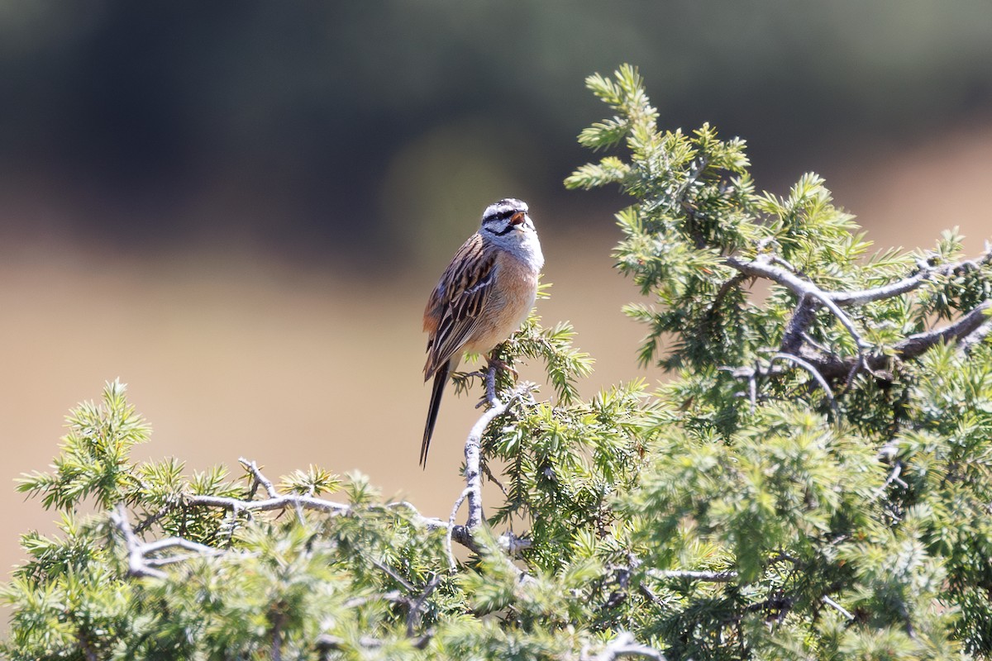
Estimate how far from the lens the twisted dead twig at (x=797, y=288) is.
The camera is 73.3cm from the twisted dead twig at (x=797, y=288).

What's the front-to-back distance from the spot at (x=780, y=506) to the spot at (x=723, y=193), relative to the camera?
Roughly 11.9cm.

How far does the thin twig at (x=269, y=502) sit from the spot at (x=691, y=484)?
Looks like 23.0cm.

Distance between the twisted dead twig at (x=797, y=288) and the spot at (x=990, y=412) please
Looks like 11.6cm.

